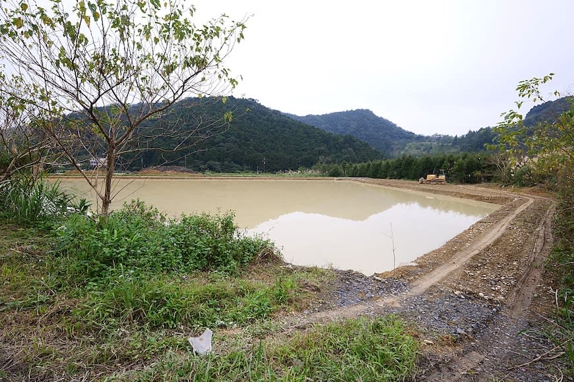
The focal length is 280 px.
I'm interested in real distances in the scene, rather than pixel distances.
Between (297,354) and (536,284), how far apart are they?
146 inches

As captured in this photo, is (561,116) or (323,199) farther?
(323,199)

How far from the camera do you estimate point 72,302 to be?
2139 millimetres

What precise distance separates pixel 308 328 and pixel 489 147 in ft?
8.31

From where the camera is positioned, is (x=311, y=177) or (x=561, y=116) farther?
(x=311, y=177)

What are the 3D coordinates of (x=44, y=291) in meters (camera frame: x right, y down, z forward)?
(-1.91, 0.79, 2.24)

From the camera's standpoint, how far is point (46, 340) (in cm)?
178

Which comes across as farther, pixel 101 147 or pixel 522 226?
pixel 522 226

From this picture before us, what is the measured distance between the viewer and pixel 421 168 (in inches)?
934

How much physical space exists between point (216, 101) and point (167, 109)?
0.75 m

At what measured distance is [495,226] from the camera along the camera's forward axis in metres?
7.29

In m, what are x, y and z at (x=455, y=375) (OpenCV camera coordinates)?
(1.14, 1.25, 1.92)

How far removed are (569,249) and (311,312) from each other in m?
3.57

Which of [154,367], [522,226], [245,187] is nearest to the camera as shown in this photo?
[154,367]

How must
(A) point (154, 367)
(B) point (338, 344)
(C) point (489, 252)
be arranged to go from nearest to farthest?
1. (A) point (154, 367)
2. (B) point (338, 344)
3. (C) point (489, 252)

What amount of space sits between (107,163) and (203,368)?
2.78 meters

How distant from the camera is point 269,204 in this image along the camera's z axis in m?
11.7

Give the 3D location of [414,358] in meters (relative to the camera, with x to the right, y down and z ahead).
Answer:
(0.86, 1.14, 1.94)

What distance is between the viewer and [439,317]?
8.93 feet

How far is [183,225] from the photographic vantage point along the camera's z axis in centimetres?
394

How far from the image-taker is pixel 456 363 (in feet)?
6.75

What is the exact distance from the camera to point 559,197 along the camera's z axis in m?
5.39

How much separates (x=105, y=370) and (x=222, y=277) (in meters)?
1.52
